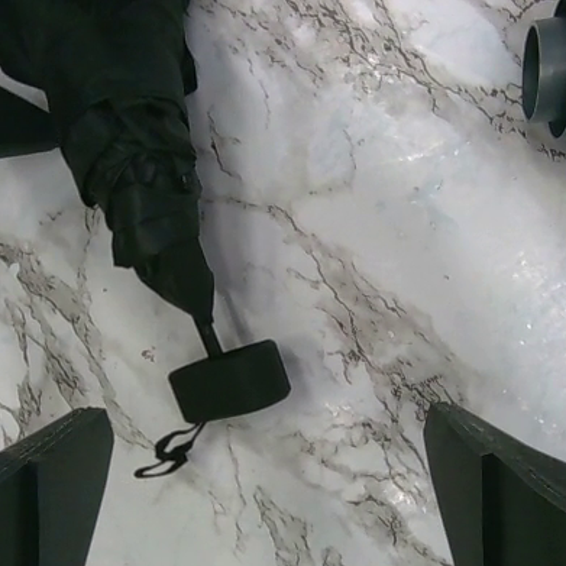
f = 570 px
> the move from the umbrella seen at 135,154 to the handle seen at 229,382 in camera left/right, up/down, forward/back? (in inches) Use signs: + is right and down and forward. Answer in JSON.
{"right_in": 1.2, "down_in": 3.2, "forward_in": 0.8}
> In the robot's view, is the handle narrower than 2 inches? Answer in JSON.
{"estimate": true}
